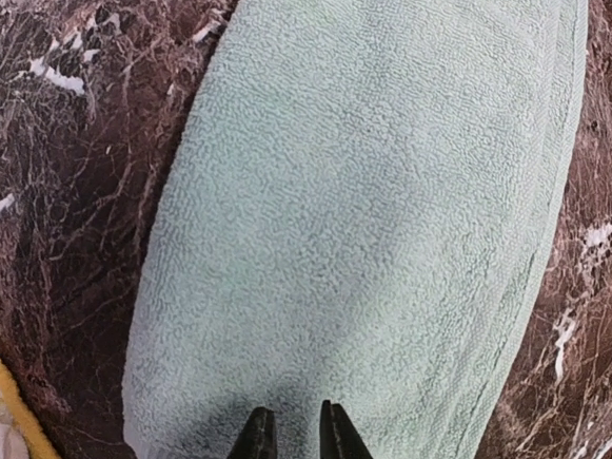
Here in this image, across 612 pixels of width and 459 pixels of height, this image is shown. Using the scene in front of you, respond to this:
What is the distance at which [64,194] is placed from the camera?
0.382ft

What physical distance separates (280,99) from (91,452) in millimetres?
165

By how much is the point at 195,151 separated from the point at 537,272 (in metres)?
0.125

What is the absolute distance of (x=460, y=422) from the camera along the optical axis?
0.111m

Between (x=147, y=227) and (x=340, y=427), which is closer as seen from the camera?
(x=340, y=427)

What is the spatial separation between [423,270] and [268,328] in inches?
2.00

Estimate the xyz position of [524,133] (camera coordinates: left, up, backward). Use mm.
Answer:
(-77, 34, -109)

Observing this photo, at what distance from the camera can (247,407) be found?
0.103 meters

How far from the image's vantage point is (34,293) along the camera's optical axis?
0.386 ft

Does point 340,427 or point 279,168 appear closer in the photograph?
point 340,427

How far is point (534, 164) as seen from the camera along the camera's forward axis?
0.110m

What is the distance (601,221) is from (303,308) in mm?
128

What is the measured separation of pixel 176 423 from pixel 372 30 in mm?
144

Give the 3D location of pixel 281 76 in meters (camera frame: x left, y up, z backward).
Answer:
(0.007, 0.047, -0.104)

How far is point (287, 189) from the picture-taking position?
10.5cm

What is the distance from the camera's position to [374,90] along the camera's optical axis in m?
0.108

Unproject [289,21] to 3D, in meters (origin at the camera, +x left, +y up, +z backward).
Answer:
(0.005, 0.067, -0.104)

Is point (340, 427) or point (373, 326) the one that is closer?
point (340, 427)

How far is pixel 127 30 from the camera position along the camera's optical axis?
0.114 meters

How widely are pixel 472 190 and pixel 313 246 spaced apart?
0.054 meters

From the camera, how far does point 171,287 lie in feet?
0.331
